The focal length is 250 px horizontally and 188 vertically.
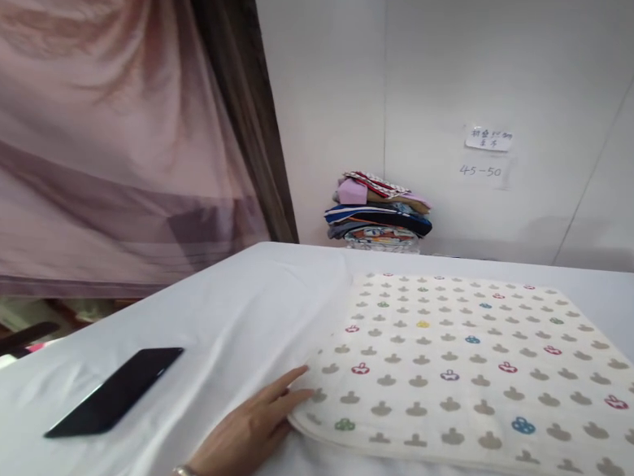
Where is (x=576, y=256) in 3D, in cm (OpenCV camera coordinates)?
(142.8, 12.8, 104.3)

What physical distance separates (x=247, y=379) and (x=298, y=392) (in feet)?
0.33

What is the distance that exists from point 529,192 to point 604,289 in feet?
2.69

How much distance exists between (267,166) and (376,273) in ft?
4.46

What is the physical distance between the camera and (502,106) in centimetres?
93.0

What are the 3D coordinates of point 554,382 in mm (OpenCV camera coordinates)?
(363, 306, 287)

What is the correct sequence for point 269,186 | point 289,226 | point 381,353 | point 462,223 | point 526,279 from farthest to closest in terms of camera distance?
point 289,226, point 269,186, point 462,223, point 526,279, point 381,353

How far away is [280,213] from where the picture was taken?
195.8cm

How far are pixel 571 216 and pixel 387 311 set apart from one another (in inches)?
50.10

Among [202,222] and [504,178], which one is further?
[202,222]

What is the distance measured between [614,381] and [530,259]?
1.16m

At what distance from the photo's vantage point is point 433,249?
1.34 m

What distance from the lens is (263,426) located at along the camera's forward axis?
12.27 inches

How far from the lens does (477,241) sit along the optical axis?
4.026ft

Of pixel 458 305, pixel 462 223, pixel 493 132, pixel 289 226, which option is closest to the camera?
pixel 458 305

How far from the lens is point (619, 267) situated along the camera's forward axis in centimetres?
97.4

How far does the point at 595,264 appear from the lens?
101.6 centimetres

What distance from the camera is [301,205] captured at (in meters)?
1.50

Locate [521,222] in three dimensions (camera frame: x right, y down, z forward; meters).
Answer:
(1.055, -0.119, 1.086)

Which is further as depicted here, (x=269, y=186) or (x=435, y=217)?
(x=269, y=186)

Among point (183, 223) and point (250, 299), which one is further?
point (183, 223)

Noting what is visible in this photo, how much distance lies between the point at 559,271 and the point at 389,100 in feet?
3.75

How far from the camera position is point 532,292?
504 mm
